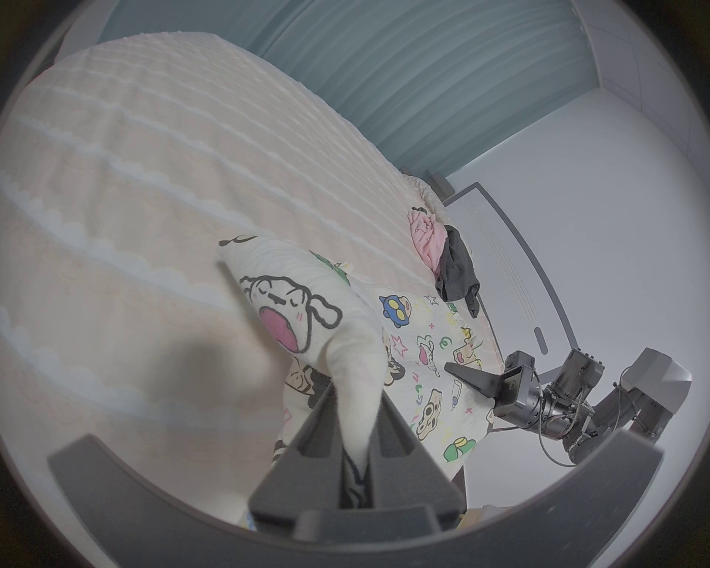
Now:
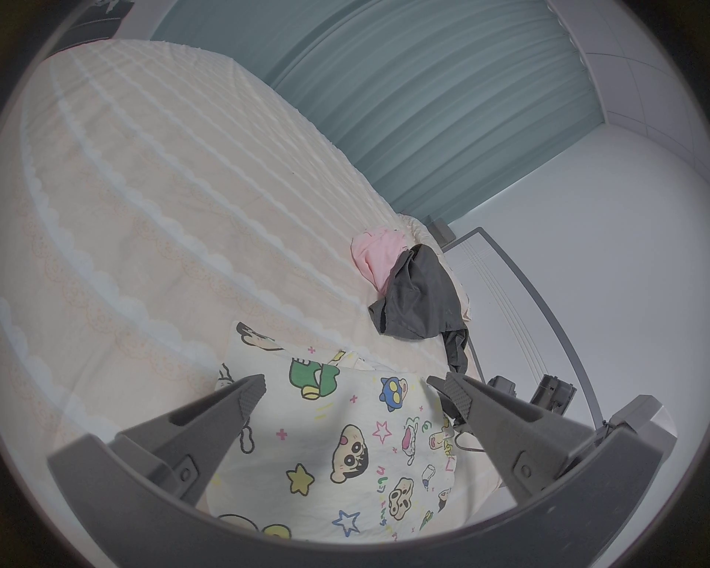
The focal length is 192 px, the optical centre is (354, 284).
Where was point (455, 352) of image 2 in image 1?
[472, 301]
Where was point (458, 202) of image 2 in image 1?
[455, 156]
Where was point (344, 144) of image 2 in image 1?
[345, 108]
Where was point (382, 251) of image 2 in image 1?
[434, 245]
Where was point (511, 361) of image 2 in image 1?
[507, 301]
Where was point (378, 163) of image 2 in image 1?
[380, 124]
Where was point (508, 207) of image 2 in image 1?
[502, 163]
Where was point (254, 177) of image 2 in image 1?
[365, 213]
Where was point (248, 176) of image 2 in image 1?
[364, 215]
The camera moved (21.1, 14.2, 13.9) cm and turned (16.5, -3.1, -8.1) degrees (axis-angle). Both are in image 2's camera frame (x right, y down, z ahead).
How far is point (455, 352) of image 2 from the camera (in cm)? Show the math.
In image 1: (472, 301)
Lens distortion: too large to triangulate
Depth by eye ≈ 51.4 cm
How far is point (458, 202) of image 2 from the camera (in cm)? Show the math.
In image 1: (455, 156)
Lens distortion: too large to triangulate
Depth by eye ≈ 144.9 cm
